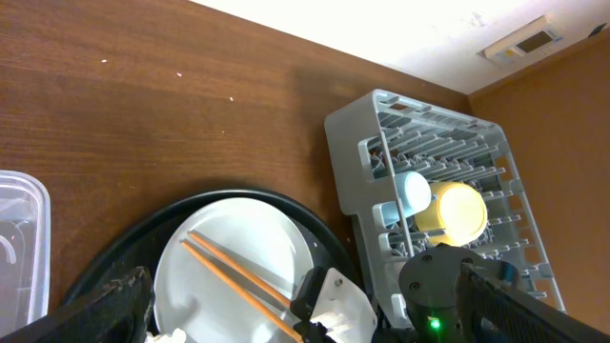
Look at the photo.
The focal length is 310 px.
Input: I need to know whether the round tray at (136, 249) is less than 20 inches from the hand's fingertips.
Output: Yes
